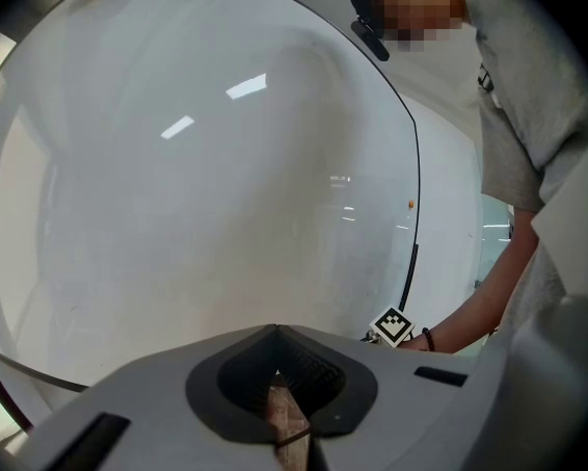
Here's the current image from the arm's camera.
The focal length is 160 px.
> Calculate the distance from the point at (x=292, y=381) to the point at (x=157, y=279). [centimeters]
around 16.4 cm
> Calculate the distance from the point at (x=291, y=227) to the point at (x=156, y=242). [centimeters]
around 16.7 cm
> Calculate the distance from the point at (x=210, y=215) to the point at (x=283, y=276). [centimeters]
around 12.7 cm
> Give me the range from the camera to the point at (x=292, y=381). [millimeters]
around 75 mm
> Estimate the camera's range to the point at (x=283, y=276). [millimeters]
around 219 mm
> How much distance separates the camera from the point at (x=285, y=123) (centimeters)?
around 20.0 cm
